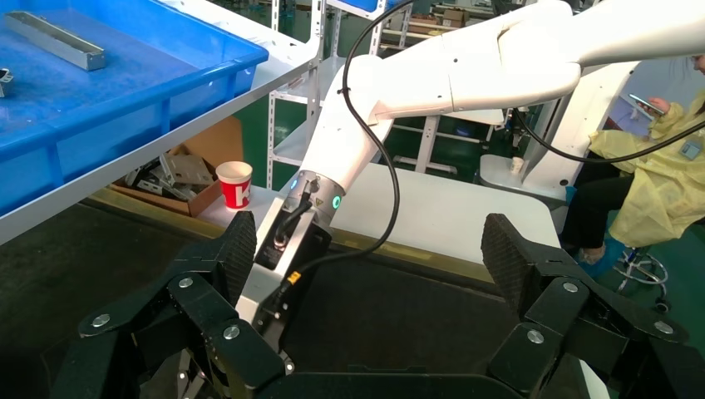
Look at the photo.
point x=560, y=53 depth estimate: 34.2 cm.
